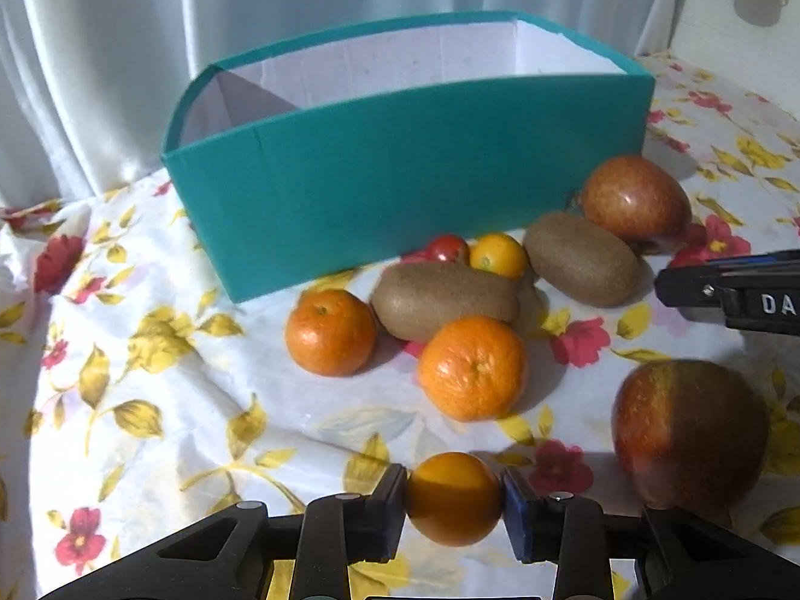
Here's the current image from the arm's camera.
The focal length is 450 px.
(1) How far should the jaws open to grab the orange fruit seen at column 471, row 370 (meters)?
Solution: Somewhere near 0.044 m.
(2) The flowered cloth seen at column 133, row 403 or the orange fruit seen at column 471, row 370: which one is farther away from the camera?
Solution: the flowered cloth
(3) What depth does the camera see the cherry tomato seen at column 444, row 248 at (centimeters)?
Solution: Maybe 24.5 cm.
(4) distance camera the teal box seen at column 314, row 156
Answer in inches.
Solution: Approximately 7.8 in.
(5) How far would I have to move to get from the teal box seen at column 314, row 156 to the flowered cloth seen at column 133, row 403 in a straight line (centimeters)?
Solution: Close to 17.4 cm.
